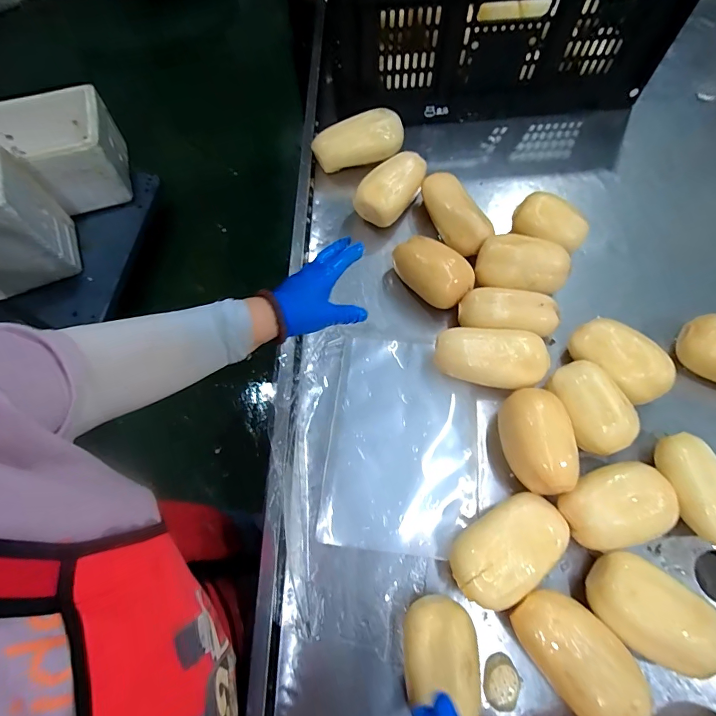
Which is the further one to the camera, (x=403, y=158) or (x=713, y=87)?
(x=713, y=87)

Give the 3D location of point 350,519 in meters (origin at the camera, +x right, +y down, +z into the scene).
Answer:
(-0.009, 0.205, 0.514)

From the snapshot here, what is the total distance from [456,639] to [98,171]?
1.680 meters

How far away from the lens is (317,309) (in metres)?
0.480

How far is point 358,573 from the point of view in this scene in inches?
19.28

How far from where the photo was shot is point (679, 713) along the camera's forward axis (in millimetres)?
430

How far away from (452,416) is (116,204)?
152.8 centimetres

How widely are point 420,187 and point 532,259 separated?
23.0 centimetres

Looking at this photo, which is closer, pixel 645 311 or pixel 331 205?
pixel 645 311

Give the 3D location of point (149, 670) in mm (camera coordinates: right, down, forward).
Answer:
(-115, 172, 223)

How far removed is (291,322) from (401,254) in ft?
0.776

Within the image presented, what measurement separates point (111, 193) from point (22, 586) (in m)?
1.625

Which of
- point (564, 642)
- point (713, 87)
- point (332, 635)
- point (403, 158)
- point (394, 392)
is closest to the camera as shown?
point (564, 642)

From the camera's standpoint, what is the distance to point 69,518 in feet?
0.742

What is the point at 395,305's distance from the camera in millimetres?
646

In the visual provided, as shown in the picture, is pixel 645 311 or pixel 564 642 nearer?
pixel 564 642

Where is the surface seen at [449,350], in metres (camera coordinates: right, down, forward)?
(0.125, -0.010, 0.550)

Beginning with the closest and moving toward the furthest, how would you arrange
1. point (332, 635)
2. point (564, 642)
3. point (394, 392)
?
1. point (564, 642)
2. point (332, 635)
3. point (394, 392)

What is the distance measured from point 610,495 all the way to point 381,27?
76.0cm

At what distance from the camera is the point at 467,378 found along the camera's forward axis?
555mm

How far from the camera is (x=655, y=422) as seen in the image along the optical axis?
55.4 centimetres

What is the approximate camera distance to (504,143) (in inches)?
30.53

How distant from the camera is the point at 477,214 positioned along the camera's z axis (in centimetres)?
63.5
